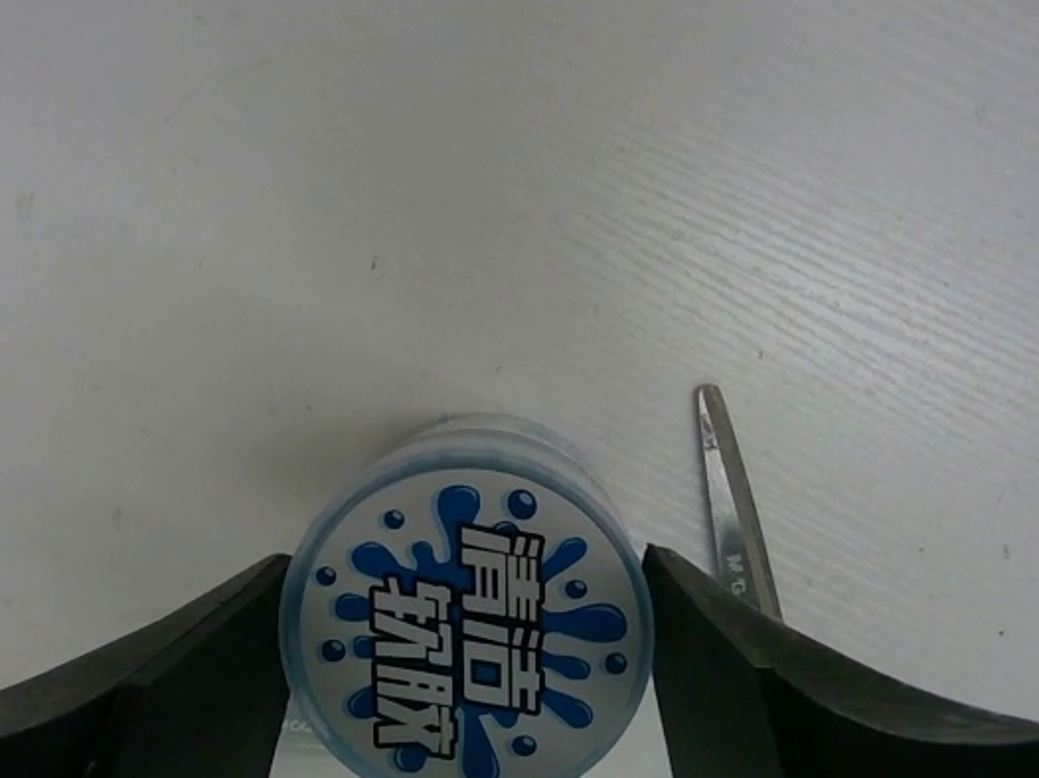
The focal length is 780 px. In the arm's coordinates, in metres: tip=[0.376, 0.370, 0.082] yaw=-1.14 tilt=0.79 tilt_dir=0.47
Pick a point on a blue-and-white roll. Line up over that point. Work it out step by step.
Blue-and-white roll: at (467, 650)
Where the gripper would land: (472, 568)
Gap right in the image ≈ 0.000 m
Gap up in the image ≈ -0.010 m
Image right, in the arm's axes = (cos(yaw), sin(yaw)) = (cos(-1.14), sin(-1.14)) = (0.418, -0.909)
Image up, in the arm's axes = (-sin(yaw), cos(yaw)) = (0.909, 0.418)
Move = gap right × image right + gap up × image up = 0.000 × (0.418, -0.909) + (-0.010) × (0.909, 0.418) = (-0.009, -0.004) m
Target = tip + move = (0.376, 0.370) + (-0.009, -0.004) = (0.367, 0.366) m
Length of the move = √((-0.009)² + (-0.004)²) = 0.010 m
Lined up before the move (within 0.02 m)? 0.010 < 0.02, so yes
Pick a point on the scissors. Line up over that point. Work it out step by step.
Scissors: at (733, 510)
Where the gripper would land: (472, 568)
Gap right in the image ≈ 0.062 m
Gap up in the image ≈ 0.005 m
Image right, in the arm's axes = (cos(yaw), sin(yaw)) = (cos(-1.14), sin(-1.14)) = (0.418, -0.909)
Image up, in the arm's axes = (-sin(yaw), cos(yaw)) = (0.909, 0.418)
Move = gap right × image right + gap up × image up = 0.062 × (0.418, -0.909) + 0.005 × (0.909, 0.418) = (0.030, -0.054) m
Target = tip + move = (0.376, 0.370) + (0.030, -0.054) = (0.406, 0.316) m
Length of the move = √(0.030² + (-0.054)²) = 0.062 m
Lined up before the move (within 0.02 m)? 0.062 ≥ 0.02, so no
